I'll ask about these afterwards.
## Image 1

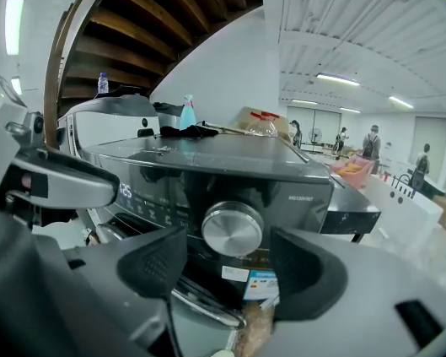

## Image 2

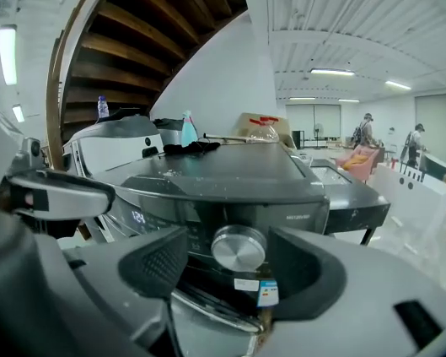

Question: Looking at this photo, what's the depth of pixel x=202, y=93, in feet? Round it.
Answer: 5

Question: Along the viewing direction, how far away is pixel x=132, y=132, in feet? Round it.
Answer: 2

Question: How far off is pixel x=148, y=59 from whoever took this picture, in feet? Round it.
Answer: 3

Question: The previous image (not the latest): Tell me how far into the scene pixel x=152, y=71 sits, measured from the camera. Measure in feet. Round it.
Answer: 4

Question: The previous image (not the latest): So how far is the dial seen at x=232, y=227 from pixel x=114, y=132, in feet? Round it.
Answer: 2

